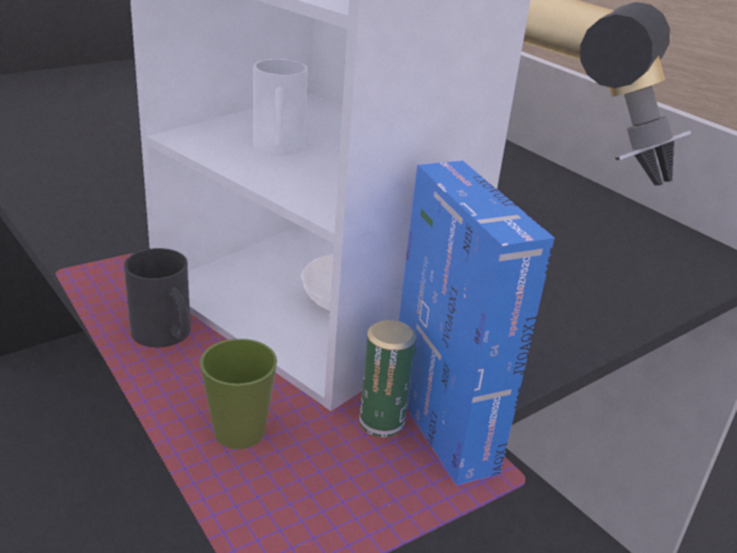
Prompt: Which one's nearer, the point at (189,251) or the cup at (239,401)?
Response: the cup at (239,401)

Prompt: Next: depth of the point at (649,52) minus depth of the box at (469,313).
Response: approx. 0.377 m

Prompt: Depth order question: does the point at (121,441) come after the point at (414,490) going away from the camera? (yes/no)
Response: yes

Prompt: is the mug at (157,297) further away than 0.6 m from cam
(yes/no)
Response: yes

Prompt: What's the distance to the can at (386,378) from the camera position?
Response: approx. 0.860 m

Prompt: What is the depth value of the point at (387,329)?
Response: approx. 0.863 m

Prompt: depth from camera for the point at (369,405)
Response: approx. 0.888 m

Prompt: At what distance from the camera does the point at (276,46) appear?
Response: approx. 1.112 m

